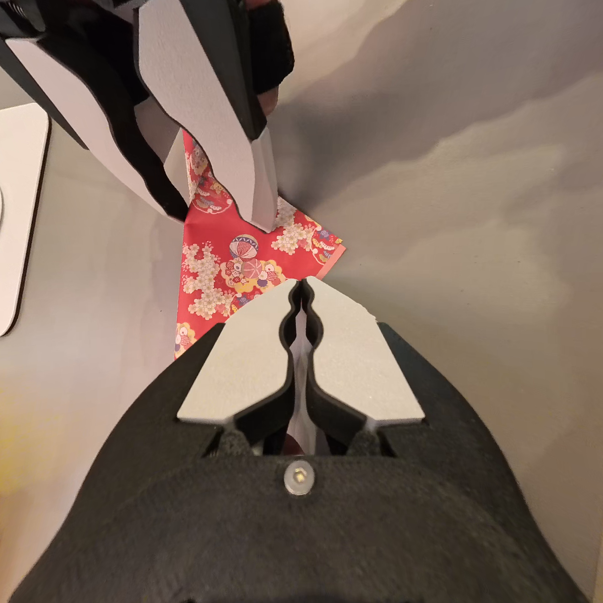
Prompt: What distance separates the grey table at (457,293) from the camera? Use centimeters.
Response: 12.2 cm

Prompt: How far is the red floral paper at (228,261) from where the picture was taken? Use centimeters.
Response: 15.2 cm

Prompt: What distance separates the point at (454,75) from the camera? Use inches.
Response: 5.1 in

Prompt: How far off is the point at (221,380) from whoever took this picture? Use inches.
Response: 2.9 in

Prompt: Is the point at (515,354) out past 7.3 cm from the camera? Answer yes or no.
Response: yes

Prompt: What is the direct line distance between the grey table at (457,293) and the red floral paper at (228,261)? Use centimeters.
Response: 12.5 cm

